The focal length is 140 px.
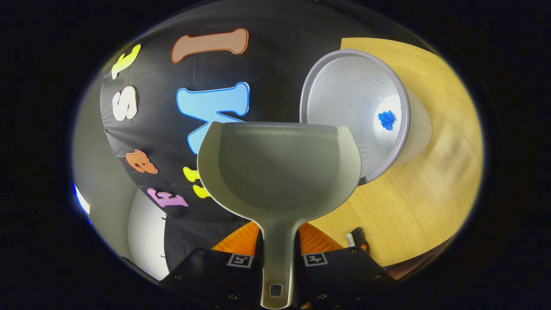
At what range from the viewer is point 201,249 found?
65 millimetres

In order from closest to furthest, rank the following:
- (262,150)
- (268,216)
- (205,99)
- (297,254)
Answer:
(297,254)
(268,216)
(262,150)
(205,99)

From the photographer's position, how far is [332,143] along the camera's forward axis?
0.177 metres

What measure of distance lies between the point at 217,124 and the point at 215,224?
1.105 m

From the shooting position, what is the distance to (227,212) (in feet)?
2.900

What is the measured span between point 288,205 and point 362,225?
0.432 m

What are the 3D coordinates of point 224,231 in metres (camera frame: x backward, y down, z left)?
(-0.942, 0.697, 0.432)

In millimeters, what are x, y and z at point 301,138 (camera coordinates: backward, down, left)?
(-180, -30, -33)

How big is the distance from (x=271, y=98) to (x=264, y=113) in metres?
0.077

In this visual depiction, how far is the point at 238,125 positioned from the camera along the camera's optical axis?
0.608 feet

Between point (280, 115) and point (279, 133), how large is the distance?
0.413 metres

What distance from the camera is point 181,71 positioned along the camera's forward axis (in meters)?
0.351

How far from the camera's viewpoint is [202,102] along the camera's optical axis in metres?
0.454

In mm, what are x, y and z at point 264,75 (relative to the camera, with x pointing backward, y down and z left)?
(-446, -367, 48)

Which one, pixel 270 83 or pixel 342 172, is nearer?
pixel 342 172

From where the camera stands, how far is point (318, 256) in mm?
64

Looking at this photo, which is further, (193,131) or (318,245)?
(193,131)

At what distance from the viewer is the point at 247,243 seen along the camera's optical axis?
0.088 meters

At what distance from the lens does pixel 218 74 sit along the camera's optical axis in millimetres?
403

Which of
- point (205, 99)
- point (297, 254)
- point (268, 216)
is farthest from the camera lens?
point (205, 99)

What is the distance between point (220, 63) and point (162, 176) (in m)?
0.785

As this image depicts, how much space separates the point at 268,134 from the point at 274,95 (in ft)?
1.340

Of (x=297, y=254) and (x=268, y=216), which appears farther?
(x=268, y=216)
